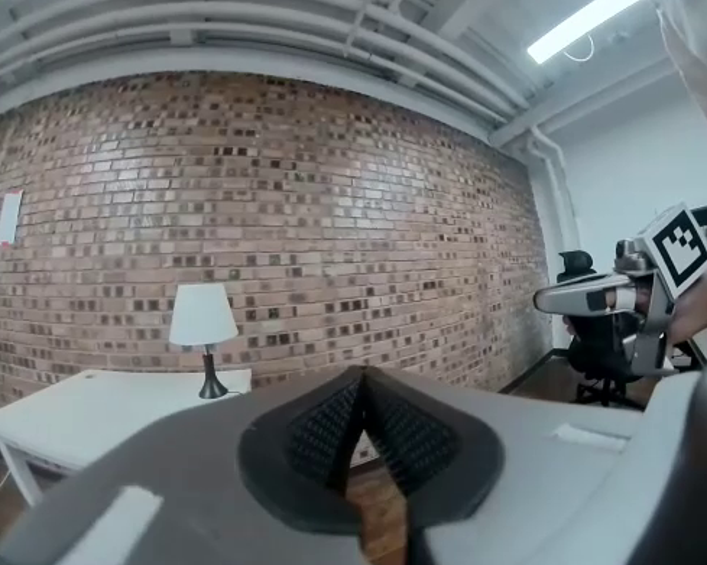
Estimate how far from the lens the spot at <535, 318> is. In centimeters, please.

184 cm

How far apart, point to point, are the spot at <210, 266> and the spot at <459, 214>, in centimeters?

157 cm

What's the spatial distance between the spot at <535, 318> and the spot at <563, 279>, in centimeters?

93 cm

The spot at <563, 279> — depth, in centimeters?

112 cm

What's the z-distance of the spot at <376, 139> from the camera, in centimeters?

120 cm

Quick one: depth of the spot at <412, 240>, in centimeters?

125 cm

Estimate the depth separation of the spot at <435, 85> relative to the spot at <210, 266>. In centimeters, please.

36 cm

